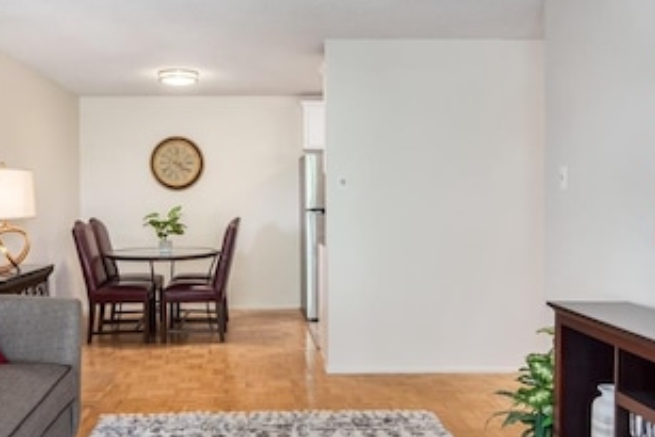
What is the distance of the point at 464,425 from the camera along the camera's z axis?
12.0 ft

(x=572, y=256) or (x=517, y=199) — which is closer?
(x=572, y=256)

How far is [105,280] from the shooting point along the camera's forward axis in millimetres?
5717

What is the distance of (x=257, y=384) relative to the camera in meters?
4.32

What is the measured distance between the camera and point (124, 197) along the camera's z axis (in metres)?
6.98

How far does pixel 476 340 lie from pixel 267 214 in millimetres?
2926

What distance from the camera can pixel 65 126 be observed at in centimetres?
632

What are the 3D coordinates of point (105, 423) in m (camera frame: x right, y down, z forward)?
(-1.12, 1.02, 3.46)

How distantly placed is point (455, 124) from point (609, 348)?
225 cm

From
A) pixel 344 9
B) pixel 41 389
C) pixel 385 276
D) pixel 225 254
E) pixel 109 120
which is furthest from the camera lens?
pixel 109 120

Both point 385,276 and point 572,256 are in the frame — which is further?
point 385,276

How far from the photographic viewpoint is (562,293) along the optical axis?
352 cm

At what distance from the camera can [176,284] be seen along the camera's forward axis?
5.79m

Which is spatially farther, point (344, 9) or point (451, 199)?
point (451, 199)

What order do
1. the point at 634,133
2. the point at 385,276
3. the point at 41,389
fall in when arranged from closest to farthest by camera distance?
the point at 41,389, the point at 634,133, the point at 385,276

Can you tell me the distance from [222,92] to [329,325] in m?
3.02

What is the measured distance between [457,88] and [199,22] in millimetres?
1807

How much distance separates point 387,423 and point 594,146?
1.65 meters

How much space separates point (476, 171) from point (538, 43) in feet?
3.12

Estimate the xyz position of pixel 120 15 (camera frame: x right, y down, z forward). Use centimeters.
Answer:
(-117, -115, 383)

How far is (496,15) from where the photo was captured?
4178mm

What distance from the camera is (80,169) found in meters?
6.90

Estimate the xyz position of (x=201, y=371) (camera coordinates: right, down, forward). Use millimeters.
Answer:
(-845, 1015, 4628)
